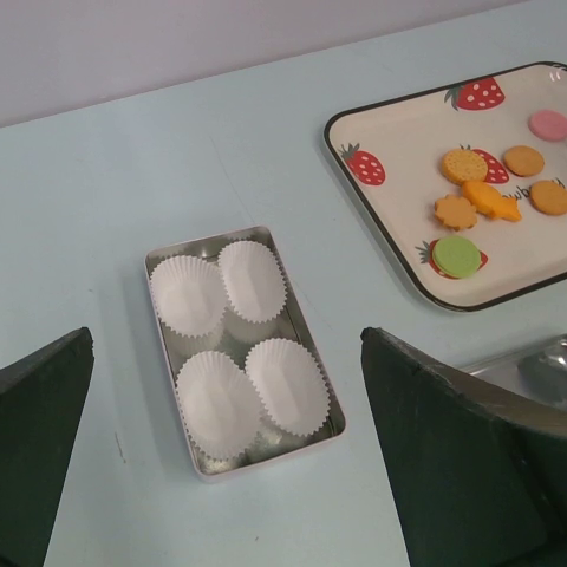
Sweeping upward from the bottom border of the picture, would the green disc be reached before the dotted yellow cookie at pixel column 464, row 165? Yes
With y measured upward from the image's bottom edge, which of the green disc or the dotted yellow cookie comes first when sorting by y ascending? The green disc
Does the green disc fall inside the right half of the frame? Yes
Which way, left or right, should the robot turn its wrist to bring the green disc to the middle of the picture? Right
